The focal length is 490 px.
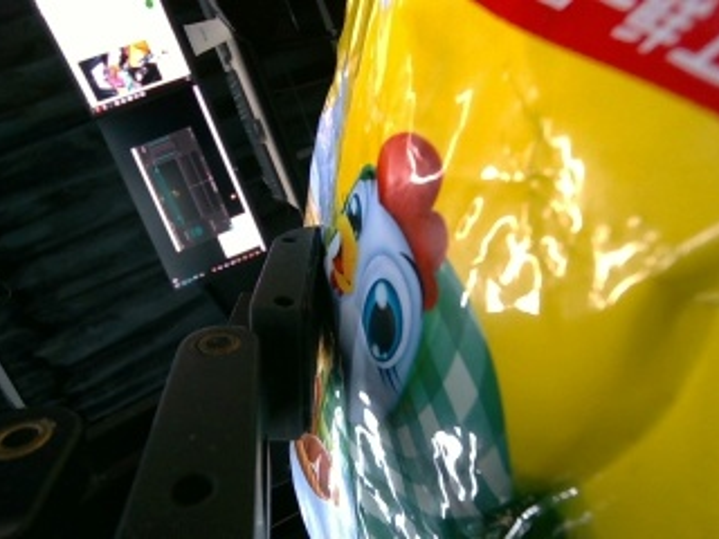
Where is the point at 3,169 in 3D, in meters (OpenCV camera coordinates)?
(-1.455, -0.408, 1.970)

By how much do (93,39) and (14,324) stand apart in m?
1.295

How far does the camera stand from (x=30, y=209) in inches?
79.36

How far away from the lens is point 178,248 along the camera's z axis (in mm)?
1760

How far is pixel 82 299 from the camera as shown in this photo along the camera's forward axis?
212.2cm

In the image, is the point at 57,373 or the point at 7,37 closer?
the point at 7,37

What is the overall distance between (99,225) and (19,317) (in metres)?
0.539

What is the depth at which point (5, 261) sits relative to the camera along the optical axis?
2037mm

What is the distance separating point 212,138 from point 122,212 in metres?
0.675

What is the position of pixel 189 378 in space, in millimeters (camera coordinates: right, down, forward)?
(-26, 16, 73)

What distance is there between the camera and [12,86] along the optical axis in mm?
1915

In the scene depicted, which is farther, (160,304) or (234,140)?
(160,304)

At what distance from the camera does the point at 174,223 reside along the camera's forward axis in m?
1.734

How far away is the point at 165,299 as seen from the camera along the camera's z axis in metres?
2.179

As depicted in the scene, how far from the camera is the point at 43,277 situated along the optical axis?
2.076 m

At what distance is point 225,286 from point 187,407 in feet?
6.323

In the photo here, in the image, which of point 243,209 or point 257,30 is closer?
point 257,30
